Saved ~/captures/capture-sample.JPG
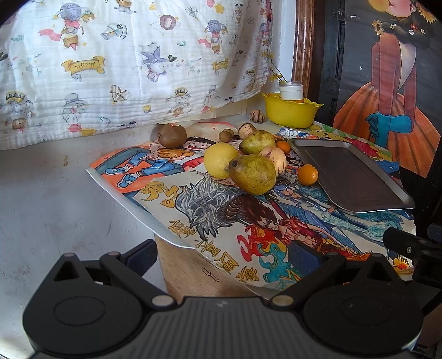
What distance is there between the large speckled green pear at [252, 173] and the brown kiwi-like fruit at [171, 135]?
217 mm.
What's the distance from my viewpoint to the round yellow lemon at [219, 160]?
289 mm.
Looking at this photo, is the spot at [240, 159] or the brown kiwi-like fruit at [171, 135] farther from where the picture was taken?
The brown kiwi-like fruit at [171, 135].
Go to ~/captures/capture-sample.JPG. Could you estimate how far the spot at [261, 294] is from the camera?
146 mm.
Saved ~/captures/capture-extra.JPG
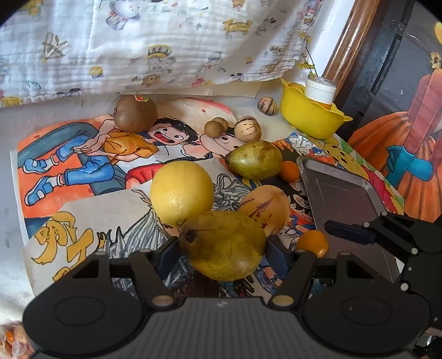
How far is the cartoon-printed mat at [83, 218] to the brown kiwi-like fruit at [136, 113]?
159 mm.
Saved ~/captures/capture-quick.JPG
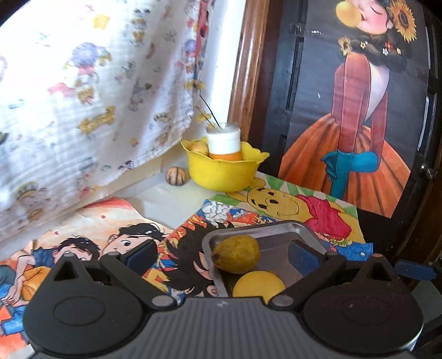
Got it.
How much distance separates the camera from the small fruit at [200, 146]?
491 mm.
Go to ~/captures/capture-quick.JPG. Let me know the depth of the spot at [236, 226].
386 mm.
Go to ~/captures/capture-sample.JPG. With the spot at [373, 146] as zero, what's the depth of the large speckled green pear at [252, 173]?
-333 mm.
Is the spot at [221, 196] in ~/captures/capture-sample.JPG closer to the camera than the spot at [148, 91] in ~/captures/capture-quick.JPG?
Yep.
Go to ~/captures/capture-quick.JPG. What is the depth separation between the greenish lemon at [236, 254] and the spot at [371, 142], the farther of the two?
394 mm.
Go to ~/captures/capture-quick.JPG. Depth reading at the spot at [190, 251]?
306 mm.
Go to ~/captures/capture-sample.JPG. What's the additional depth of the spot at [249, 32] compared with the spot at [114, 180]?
202 mm.
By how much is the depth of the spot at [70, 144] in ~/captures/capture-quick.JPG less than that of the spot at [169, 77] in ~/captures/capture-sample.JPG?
122 mm.
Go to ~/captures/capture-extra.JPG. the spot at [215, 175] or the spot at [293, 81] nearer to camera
The spot at [215, 175].
